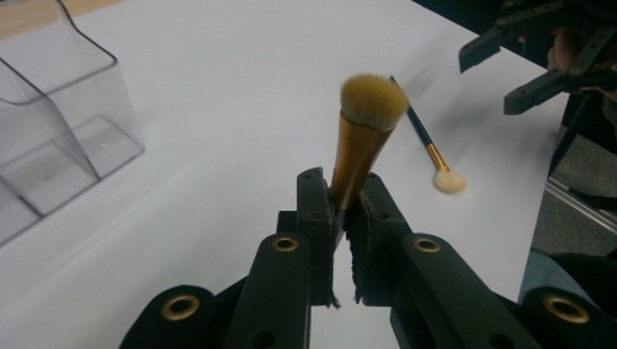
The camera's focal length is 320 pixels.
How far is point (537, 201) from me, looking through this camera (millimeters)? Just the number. 319
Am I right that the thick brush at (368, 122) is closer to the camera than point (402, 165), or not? Yes.
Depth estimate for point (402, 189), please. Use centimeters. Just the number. 29.2
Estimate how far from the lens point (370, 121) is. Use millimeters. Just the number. 65
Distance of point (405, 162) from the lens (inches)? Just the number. 12.3
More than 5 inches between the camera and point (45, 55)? Yes.
